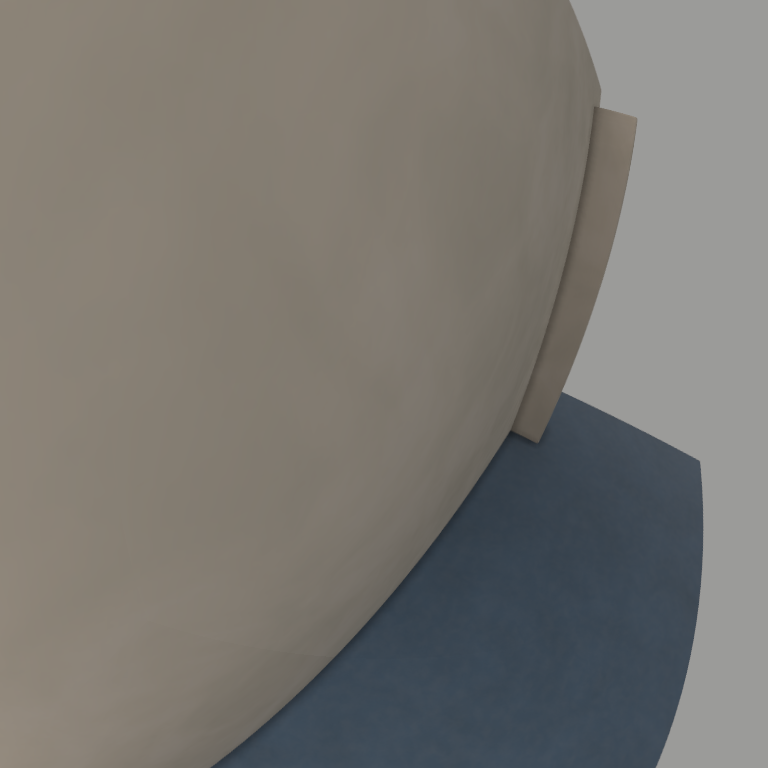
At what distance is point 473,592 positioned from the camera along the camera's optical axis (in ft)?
3.805

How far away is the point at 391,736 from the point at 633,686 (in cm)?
94.6

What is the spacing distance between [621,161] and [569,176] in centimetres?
42.9

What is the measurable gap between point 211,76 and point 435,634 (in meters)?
1.421

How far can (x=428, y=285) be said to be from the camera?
39.2cm

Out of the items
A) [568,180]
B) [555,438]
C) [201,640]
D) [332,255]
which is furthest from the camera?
[555,438]

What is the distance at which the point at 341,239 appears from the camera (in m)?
0.249

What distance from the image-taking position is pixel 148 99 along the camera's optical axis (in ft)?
0.317

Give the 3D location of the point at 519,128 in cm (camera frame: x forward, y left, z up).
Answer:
(42.1, -21.4, 40.4)

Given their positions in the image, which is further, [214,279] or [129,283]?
[214,279]

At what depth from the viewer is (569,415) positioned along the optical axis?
6.672ft

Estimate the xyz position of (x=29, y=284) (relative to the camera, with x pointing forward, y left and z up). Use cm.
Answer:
(9.2, 15.6, 4.4)

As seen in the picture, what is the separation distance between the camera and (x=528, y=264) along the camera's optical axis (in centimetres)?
75.5

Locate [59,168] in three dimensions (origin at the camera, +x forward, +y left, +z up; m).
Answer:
(0.081, 0.138, 0.092)

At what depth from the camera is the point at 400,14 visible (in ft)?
0.545

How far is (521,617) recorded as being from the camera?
1062 mm

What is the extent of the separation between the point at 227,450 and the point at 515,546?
143.4cm

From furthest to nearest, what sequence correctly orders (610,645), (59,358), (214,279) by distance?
1. (610,645)
2. (214,279)
3. (59,358)

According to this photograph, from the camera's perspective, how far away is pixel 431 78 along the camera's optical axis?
23.2cm

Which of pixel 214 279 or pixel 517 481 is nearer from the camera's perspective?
pixel 214 279

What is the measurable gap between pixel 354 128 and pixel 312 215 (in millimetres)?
75

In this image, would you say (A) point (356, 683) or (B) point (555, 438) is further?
(B) point (555, 438)

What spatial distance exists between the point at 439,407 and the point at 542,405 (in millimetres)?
1311
